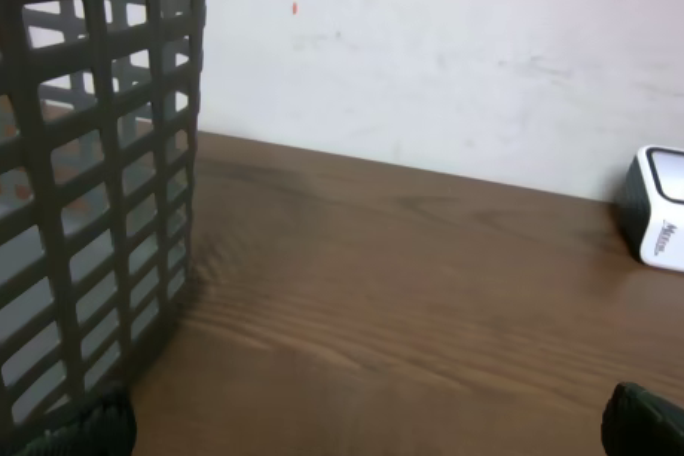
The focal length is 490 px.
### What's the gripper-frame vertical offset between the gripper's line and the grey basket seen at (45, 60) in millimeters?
up: 56

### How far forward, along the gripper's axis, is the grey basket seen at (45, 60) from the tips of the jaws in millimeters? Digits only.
85

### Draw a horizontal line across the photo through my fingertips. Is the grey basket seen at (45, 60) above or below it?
above

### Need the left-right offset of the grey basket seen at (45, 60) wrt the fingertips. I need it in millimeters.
left: 99

